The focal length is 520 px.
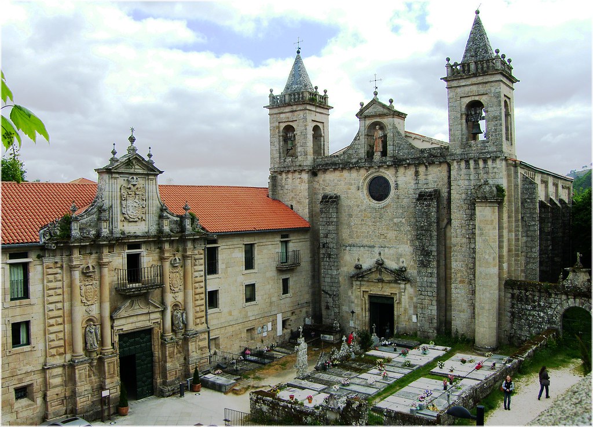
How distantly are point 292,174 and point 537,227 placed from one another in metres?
16.7

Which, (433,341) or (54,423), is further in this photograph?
(433,341)

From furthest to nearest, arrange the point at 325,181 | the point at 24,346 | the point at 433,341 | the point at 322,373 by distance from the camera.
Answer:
the point at 325,181 > the point at 433,341 > the point at 322,373 > the point at 24,346

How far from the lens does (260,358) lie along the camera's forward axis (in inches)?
1224

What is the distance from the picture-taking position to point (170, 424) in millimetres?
23016

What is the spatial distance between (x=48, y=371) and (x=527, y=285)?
24.6 m

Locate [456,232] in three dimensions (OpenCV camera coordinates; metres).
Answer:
(9.50, 1.13, 31.03)

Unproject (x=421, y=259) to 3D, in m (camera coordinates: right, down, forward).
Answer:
(7.71, 2.81, 32.16)

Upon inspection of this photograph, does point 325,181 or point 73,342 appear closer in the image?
point 73,342

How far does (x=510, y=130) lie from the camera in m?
30.9

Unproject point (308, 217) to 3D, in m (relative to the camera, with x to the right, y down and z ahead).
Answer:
(0.89, 0.29, 37.56)

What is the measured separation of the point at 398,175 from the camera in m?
33.6

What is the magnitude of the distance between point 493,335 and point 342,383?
10170 millimetres

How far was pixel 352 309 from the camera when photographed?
35531mm

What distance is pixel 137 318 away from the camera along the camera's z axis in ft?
85.9

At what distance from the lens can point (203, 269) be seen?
2930 centimetres

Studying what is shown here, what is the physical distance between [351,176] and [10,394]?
76.5ft

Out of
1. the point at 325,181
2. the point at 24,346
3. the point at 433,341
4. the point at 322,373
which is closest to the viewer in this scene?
the point at 24,346

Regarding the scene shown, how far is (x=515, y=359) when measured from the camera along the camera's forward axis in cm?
2477

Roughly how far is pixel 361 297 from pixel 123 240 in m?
16.6

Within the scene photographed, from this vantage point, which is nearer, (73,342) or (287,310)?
(73,342)

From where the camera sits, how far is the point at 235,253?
3150 centimetres

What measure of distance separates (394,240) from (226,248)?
10.8 meters
